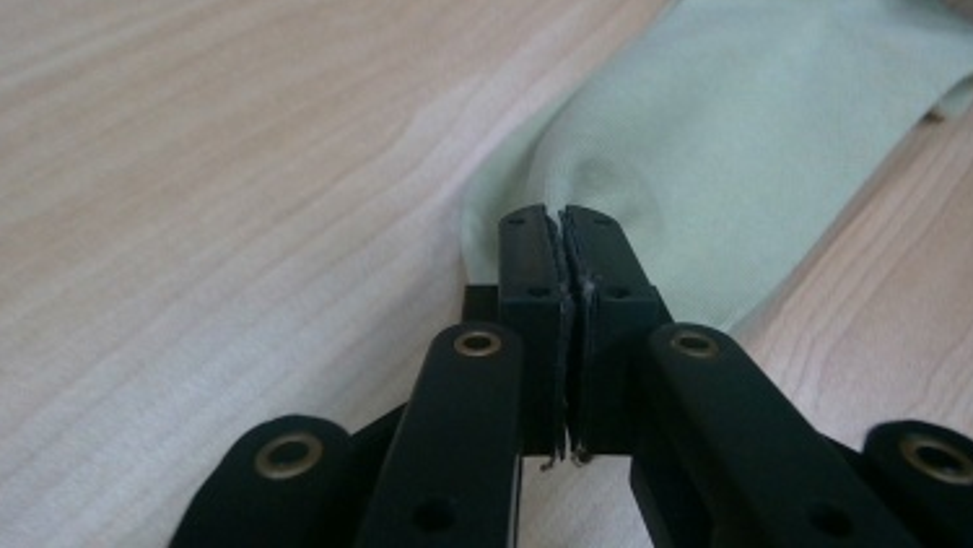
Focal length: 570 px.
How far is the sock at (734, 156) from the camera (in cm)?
16.3
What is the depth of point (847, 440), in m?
0.129
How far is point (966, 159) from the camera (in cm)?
16.7
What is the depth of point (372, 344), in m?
0.130
